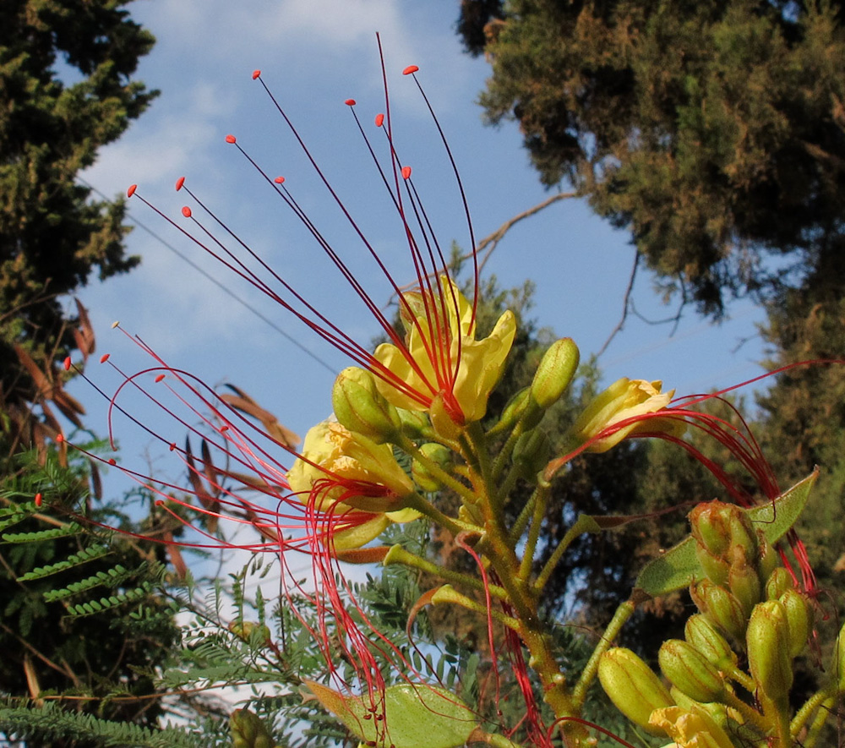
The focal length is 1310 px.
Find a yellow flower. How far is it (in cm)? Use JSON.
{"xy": [445, 355], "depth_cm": 27.3}
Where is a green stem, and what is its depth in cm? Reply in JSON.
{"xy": [439, 571], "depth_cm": 25.9}
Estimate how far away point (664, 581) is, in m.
0.264
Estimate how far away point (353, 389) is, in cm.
25.7
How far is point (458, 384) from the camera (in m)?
0.263
